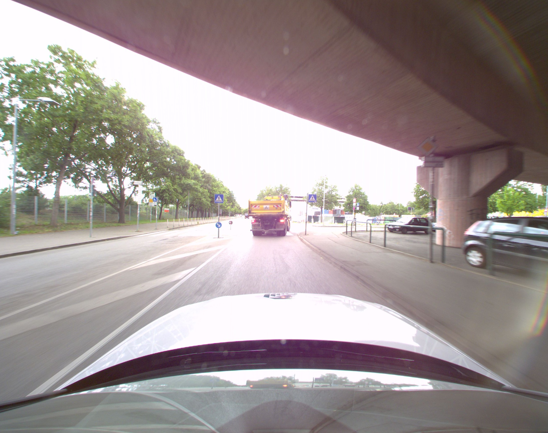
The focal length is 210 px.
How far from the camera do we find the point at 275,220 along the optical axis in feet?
48.3

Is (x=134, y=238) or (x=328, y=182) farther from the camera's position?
(x=328, y=182)

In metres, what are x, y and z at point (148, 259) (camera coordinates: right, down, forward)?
(-4.35, 1.47, 6.89)

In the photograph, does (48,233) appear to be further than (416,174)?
Yes

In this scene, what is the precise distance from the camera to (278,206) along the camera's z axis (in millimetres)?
14031

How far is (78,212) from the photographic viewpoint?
21589 millimetres

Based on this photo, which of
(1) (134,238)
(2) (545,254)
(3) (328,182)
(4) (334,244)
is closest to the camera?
(2) (545,254)

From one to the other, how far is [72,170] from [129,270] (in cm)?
1906

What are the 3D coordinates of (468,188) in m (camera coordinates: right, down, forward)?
(9.21, -1.29, 9.88)

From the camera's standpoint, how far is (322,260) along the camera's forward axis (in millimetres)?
6765

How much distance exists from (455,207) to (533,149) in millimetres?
4412

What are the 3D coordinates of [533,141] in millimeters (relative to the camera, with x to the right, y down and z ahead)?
(12226, -3488, 9787)

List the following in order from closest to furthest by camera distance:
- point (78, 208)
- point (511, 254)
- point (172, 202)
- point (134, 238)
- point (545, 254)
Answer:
point (545, 254), point (511, 254), point (134, 238), point (78, 208), point (172, 202)

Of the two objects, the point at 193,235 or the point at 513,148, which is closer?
the point at 513,148

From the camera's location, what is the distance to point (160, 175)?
23.2 metres

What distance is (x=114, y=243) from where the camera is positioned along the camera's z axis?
1127 centimetres

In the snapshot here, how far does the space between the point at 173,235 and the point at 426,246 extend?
53.1 feet

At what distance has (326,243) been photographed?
381 inches

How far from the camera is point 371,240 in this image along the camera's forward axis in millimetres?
11349

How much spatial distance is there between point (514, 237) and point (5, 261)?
48.9ft

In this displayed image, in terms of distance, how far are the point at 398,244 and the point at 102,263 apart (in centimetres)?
1210

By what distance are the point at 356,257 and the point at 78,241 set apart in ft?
45.9

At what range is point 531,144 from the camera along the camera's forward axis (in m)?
9.66
